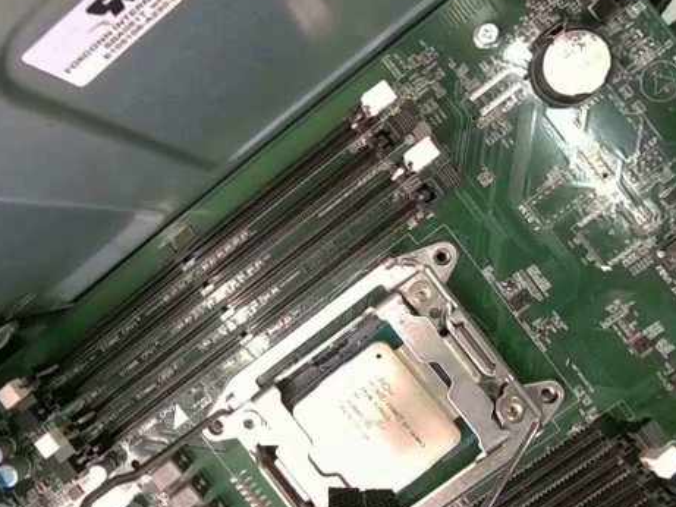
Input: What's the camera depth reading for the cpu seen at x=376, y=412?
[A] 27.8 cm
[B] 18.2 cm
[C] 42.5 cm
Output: [B] 18.2 cm
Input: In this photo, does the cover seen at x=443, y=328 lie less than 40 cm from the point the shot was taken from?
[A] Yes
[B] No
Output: [A] Yes
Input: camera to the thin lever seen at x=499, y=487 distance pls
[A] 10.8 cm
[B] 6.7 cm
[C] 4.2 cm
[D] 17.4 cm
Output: [D] 17.4 cm
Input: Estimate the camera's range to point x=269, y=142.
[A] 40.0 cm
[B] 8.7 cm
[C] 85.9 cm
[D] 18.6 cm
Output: [D] 18.6 cm
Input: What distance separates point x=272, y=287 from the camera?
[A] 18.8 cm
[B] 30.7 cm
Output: [A] 18.8 cm
